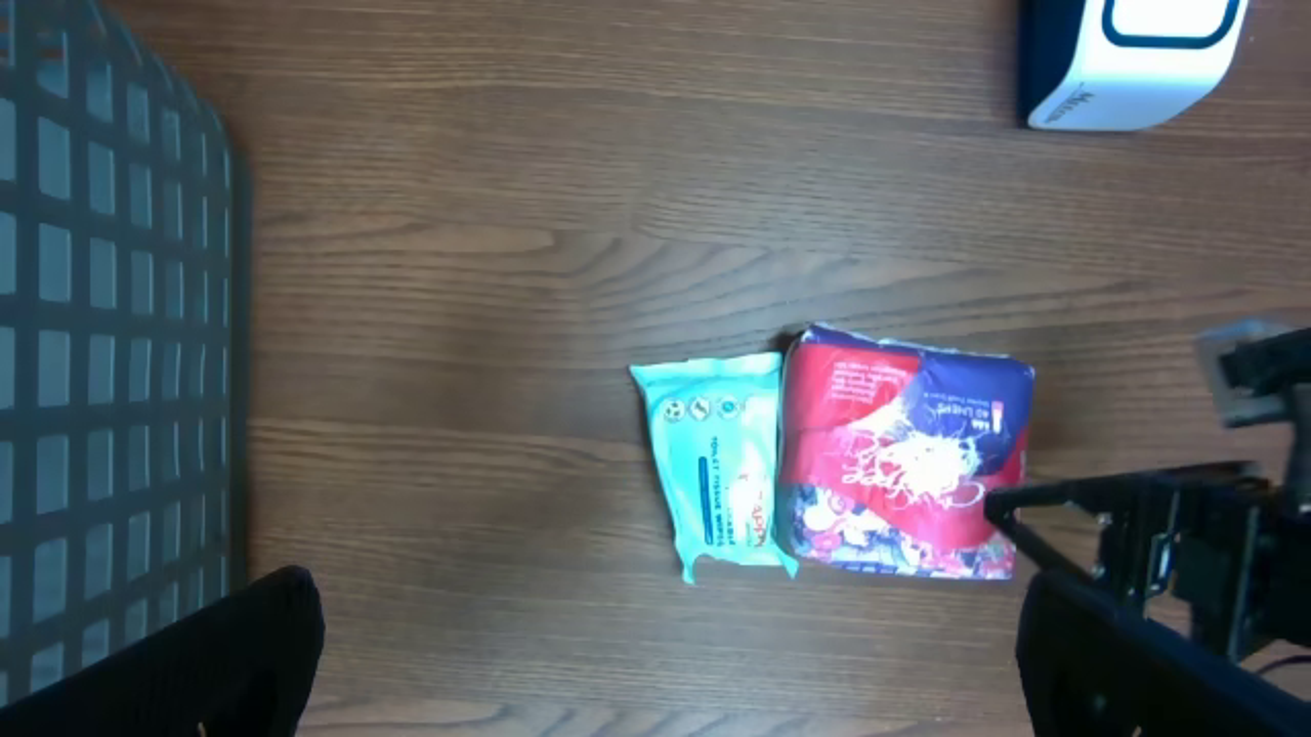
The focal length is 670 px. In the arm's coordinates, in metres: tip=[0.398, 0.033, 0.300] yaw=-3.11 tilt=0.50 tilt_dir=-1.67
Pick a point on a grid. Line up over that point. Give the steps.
Grid: at (119, 432)
Spot straight below the gripper: (623, 445)
Gap right in the picture ≈ -0.200 m
Gap up in the picture ≈ 0.014 m
Picture right, in the arm's axes = (cos(yaw), sin(yaw)) = (cos(-3.11), sin(-3.11)) = (-1.000, -0.032)
Picture up, in the arm's axes = (-sin(yaw), cos(yaw)) = (0.032, -1.000)
Move = gap right × picture right + gap up × picture up = -0.200 × (-1.000, -0.032) + 0.014 × (0.032, -1.000) = (0.200, -0.008) m
Goal = tip + move = (0.398, 0.033) + (0.200, -0.008) = (0.598, 0.025) m
Distance to move = √(0.200² + (-0.008)²) = 0.200 m
Lined up already (within 0.02 m)? 0.200 ≥ 0.02, so no
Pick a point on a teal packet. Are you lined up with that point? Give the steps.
Teal packet: at (711, 398)
Spot straight below the gripper: (623, 445)
Gap right in the picture ≈ 0.050 m
Gap up in the picture ≈ 0.029 m
Picture right, in the arm's axes = (cos(yaw), sin(yaw)) = (cos(-3.11), sin(-3.11)) = (-1.000, -0.032)
Picture up, in the arm's axes = (-sin(yaw), cos(yaw)) = (0.032, -1.000)
Move = gap right × picture right + gap up × picture up = 0.050 × (-1.000, -0.032) + 0.029 × (0.032, -1.000) = (-0.049, -0.031) m
Goal = tip + move = (0.398, 0.033) + (-0.049, -0.031) = (0.349, 0.002) m
Distance to move = √((-0.049)² + (-0.031)²) = 0.058 m
Lined up (within 0.02 m)? 0.058 ≥ 0.02, so no
